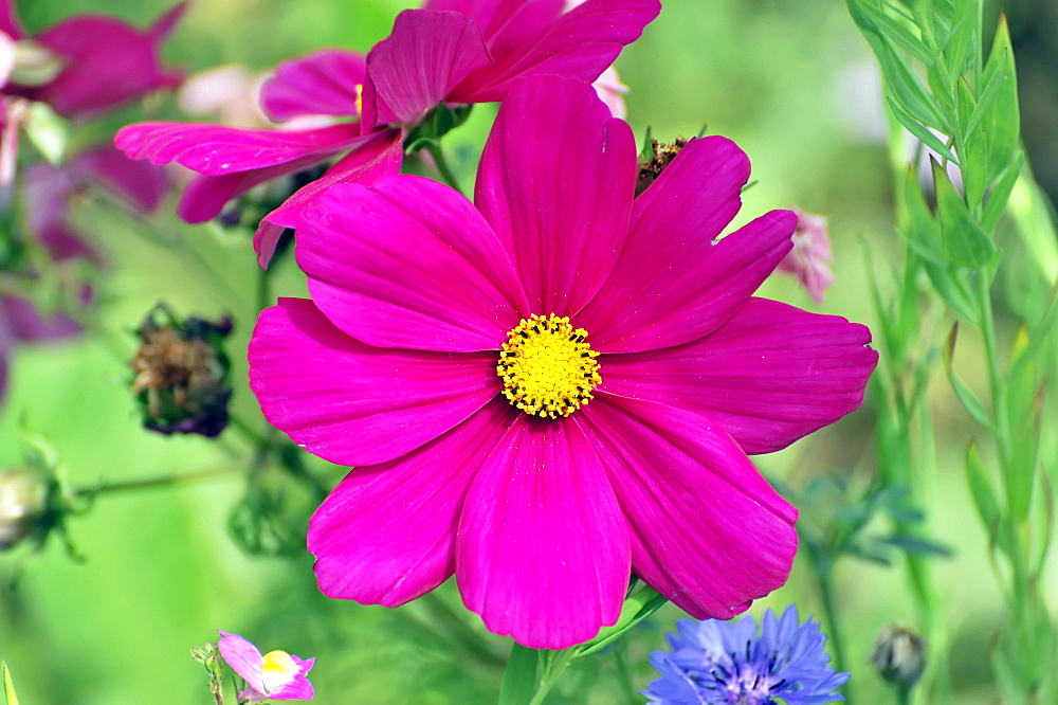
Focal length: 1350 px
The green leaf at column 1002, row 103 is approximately 0.5 cm in width.
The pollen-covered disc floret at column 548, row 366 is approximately 1.3 cm in width.
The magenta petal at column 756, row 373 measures 1.9 cm across.
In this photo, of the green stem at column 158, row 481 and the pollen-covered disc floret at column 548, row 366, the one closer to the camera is the pollen-covered disc floret.
